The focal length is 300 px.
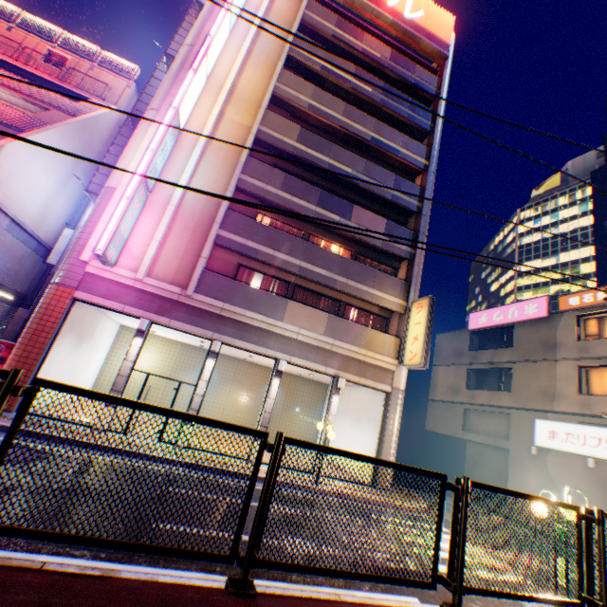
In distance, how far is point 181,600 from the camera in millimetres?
2320

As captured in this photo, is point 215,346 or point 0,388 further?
point 215,346

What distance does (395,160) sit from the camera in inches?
754

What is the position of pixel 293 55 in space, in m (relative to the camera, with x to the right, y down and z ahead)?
(-0.57, -14.16, 17.33)

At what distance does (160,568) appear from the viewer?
182 inches

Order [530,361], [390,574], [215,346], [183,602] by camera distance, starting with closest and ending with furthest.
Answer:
1. [183,602]
2. [390,574]
3. [215,346]
4. [530,361]

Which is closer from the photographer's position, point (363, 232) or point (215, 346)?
point (215, 346)

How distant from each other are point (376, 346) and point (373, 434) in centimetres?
428

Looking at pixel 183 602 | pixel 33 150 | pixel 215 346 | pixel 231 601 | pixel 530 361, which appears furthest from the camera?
pixel 530 361

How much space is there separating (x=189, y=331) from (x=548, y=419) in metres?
19.7

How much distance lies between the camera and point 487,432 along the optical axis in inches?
814

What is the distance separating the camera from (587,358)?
16.4 metres

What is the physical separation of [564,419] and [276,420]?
1638 cm

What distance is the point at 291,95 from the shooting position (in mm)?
16609

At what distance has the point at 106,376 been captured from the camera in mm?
17484

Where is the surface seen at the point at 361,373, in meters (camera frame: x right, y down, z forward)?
(2.78, 3.33, 14.48)

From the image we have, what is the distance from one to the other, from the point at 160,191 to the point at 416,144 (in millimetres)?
15264

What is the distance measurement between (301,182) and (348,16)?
14383 millimetres

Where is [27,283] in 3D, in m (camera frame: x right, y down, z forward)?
(-14.74, -1.09, 16.23)

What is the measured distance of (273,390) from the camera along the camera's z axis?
1302cm

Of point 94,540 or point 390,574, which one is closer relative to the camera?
point 94,540

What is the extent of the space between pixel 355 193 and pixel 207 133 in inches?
342

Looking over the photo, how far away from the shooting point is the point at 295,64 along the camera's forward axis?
60.0 feet
